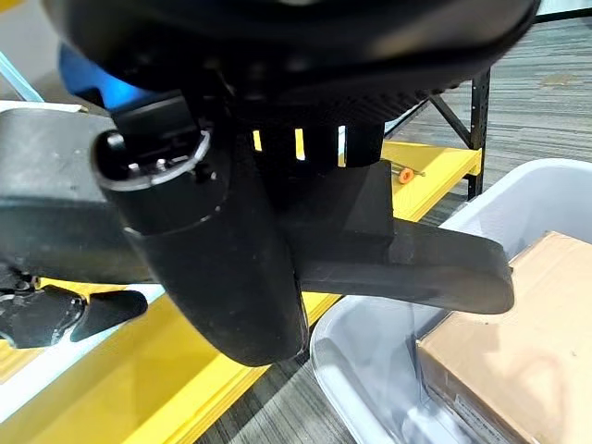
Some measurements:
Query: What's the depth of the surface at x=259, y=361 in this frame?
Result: I'd say 91 mm.
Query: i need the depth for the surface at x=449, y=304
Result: That's 108 mm.
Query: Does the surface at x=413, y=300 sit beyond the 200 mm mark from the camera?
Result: no
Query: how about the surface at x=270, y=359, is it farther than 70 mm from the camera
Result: yes
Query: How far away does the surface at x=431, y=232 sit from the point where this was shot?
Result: Depth: 98 mm.
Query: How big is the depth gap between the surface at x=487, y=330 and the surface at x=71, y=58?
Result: Around 291 mm deeper.
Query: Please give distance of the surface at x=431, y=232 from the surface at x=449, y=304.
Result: Estimated: 32 mm.
